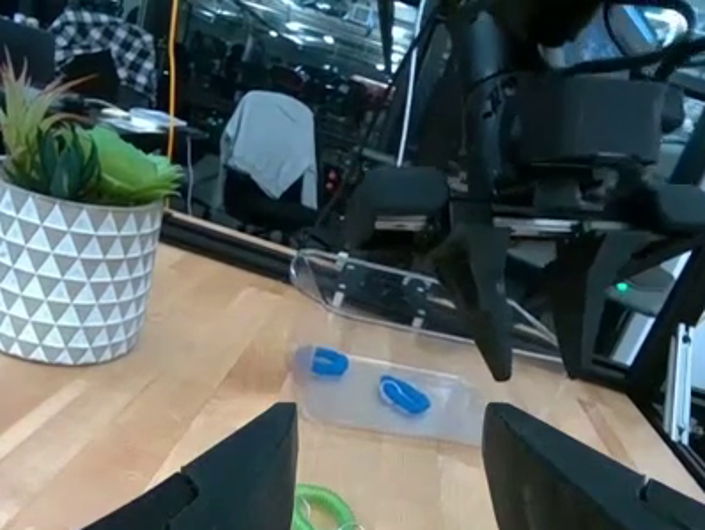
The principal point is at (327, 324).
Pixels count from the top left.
Q1. Work out the vector from the gripper's fingertips to the green coil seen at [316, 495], giving x, y, z in centimeters along the camera axes x forward, y left, z up.
A1. (26.1, 1.8, -9.1)

